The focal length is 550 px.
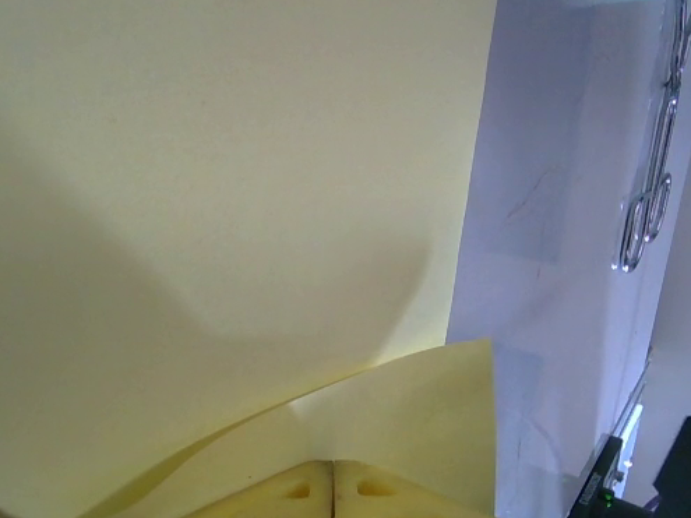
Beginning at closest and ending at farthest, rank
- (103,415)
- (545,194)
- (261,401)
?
(103,415) → (261,401) → (545,194)

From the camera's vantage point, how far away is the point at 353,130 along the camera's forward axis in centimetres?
8.8

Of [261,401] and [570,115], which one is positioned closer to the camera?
[261,401]

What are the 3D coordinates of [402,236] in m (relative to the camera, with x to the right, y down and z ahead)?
(0.011, -0.004, 0.107)

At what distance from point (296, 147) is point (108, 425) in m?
0.043

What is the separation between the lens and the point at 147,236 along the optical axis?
0.060 m

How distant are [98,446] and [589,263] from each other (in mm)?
243

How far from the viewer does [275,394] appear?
0.083m

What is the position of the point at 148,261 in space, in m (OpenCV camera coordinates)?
(-0.022, 0.000, 0.060)

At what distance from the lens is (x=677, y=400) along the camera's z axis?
0.640m

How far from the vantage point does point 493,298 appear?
6.13 inches

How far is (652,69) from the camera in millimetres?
290

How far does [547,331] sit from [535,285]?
3.6 centimetres

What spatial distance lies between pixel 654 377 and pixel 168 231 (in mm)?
718

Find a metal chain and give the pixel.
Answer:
(658,147)

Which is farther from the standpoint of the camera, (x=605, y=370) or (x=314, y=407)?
(x=605, y=370)

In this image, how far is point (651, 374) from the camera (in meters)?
0.652

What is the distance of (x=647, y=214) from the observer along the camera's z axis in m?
0.343
